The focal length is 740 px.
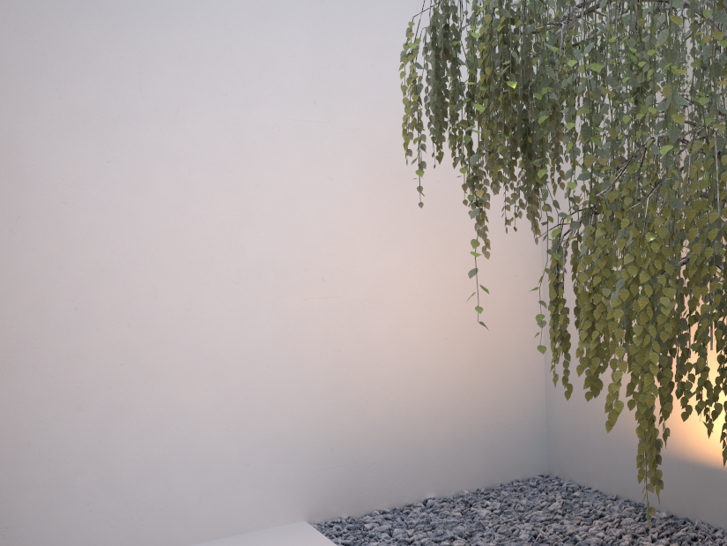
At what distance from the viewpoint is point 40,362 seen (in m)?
3.59

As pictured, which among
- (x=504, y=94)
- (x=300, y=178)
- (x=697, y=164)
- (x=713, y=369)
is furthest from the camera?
(x=300, y=178)

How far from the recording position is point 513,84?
1852 millimetres

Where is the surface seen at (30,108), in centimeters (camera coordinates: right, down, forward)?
(-131, -65, 364)

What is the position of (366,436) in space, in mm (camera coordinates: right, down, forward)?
(14, 862, 4034)

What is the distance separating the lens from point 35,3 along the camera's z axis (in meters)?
3.67

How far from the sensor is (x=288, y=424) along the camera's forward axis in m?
3.90

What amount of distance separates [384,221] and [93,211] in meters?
1.29

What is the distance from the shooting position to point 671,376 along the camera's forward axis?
1447mm

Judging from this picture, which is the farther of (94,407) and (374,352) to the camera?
(374,352)

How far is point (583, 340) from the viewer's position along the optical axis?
4.73 ft

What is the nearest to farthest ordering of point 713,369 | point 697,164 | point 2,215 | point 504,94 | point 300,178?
point 697,164, point 504,94, point 713,369, point 2,215, point 300,178

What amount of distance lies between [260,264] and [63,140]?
0.91 meters

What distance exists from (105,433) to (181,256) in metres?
0.84

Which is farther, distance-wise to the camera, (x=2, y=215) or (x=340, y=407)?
(x=340, y=407)

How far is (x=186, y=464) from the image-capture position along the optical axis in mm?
3743

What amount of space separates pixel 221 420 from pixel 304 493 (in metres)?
0.56

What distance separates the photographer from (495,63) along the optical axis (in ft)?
6.21

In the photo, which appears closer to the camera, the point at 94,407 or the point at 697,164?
the point at 697,164

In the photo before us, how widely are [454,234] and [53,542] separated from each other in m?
2.33

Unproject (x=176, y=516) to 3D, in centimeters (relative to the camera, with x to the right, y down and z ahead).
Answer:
(-82, 113, 372)

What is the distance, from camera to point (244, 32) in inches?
155

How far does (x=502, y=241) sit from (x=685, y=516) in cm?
191
